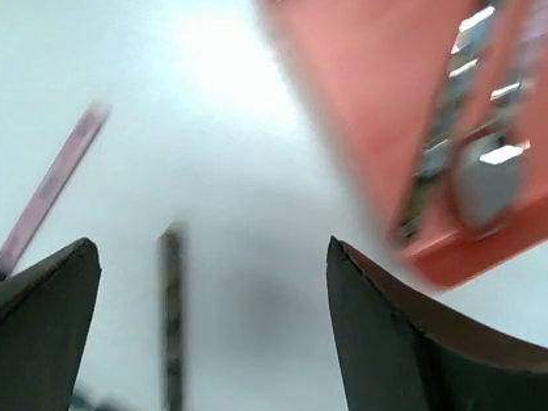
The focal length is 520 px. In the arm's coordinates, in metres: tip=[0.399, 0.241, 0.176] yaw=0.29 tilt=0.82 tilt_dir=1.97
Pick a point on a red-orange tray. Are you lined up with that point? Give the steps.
Red-orange tray: at (338, 42)
Going straight down, the gripper lands at: (254, 202)
Offset right in the image ≈ 0.047 m
Offset up in the image ≈ 0.092 m
Image right, in the arm's axes = (cos(yaw), sin(yaw)) = (cos(0.29), sin(0.29)) = (0.958, 0.286)
Image up, in the arm's axes = (-sin(yaw), cos(yaw)) = (-0.286, 0.958)
Move = offset right × image right + offset up × image up = 0.047 × (0.958, 0.286) + 0.092 × (-0.286, 0.958) = (0.019, 0.102) m
Goal = tip + move = (0.399, 0.241) + (0.019, 0.102) = (0.418, 0.343) m
Distance to move = √(0.019² + 0.102²) = 0.104 m
Lined up (within 0.02 m)? 0.104 ≥ 0.02, so no
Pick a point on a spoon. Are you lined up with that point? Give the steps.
Spoon: at (488, 166)
Going straight down, the gripper lands at: (254, 202)
Offset right in the image ≈ 0.128 m
Offset up in the image ≈ 0.023 m
Image right, in the arm's axes = (cos(yaw), sin(yaw)) = (cos(0.29), sin(0.29)) = (0.958, 0.286)
Image up, in the arm's axes = (-sin(yaw), cos(yaw)) = (-0.286, 0.958)
Move = offset right × image right + offset up × image up = 0.128 × (0.958, 0.286) + 0.023 × (-0.286, 0.958) = (0.116, 0.059) m
Goal = tip + move = (0.399, 0.241) + (0.116, 0.059) = (0.515, 0.300) m
Distance to move = √(0.116² + 0.059²) = 0.130 m
Lined up (within 0.02 m)? 0.130 ≥ 0.02, so no
